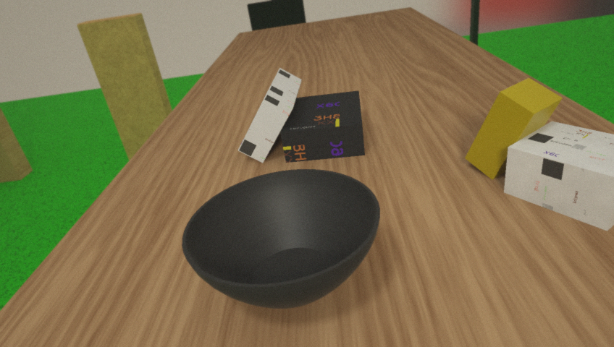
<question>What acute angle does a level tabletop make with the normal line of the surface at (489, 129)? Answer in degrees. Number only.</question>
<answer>0</answer>
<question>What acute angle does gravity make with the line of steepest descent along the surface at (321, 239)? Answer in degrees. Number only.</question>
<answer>44</answer>
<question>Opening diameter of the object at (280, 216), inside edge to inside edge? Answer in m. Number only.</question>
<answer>0.13</answer>
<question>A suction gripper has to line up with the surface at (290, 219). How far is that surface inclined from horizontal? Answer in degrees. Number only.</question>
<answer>51</answer>
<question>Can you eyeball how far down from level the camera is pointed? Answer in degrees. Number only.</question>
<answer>28</answer>
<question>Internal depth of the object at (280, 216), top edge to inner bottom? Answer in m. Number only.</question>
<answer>0.05</answer>
